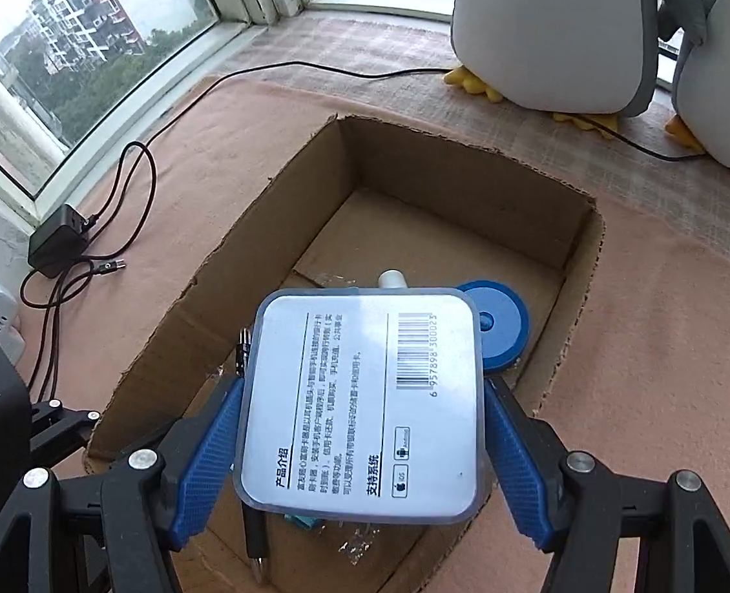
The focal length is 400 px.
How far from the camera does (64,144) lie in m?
0.360

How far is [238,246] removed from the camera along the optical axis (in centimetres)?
21.4

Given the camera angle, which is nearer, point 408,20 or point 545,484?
point 545,484

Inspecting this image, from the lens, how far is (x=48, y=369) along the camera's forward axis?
0.275m

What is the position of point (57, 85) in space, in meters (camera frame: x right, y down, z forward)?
(-0.365, -0.243, 0.316)

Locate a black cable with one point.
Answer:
(332, 70)

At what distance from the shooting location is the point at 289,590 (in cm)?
17.2

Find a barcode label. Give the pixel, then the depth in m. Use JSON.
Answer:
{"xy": [416, 351], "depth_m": 0.104}

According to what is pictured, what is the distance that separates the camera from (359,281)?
242 mm

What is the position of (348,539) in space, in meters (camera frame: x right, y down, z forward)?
(-0.008, 0.125, 0.179)

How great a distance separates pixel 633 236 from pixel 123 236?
0.419 m

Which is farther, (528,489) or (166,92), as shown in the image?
(166,92)

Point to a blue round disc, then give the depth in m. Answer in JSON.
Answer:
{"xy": [495, 322], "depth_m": 0.198}

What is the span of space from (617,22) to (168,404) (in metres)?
0.383

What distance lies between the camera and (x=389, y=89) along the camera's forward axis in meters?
0.331

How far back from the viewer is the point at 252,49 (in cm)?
43.1

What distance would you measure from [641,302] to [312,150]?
22.2 centimetres

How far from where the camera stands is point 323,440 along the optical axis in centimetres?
9.8

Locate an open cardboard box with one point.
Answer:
[572, 273]

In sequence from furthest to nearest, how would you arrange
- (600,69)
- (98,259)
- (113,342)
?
(98,259) → (113,342) → (600,69)

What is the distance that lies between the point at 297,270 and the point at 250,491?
17.3 centimetres
